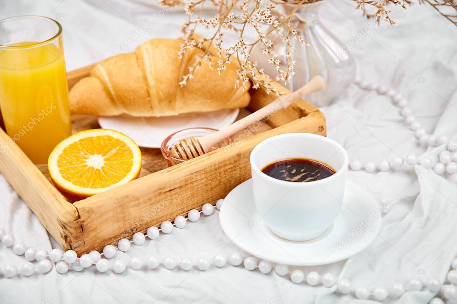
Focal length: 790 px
<question>Could you estimate how far the wooden honey dipper is from the camera?</question>
<answer>about 28.2 inches</answer>
<question>Roughly how long would you say the halved orange is?</question>
<answer>about 3.2 inches</answer>
<question>Determine the physical width of the white coffee cup.</question>
<answer>about 3.3 inches</answer>
<question>Decide: the black coffee or the white saucer at (305, 252), larger in actual size.</question>
<answer>the white saucer</answer>
